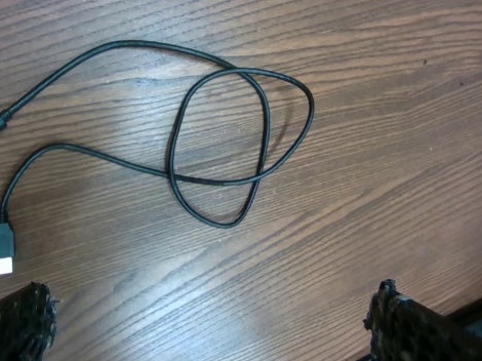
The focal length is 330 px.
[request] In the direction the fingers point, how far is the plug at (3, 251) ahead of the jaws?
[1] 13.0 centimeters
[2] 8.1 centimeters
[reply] 1
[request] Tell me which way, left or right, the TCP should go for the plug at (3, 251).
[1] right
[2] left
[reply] 2
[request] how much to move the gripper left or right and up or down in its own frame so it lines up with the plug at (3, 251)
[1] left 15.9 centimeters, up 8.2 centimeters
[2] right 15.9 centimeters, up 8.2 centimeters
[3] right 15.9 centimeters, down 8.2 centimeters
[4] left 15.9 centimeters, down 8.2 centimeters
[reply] 4
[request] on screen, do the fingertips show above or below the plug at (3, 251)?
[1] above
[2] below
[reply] 2
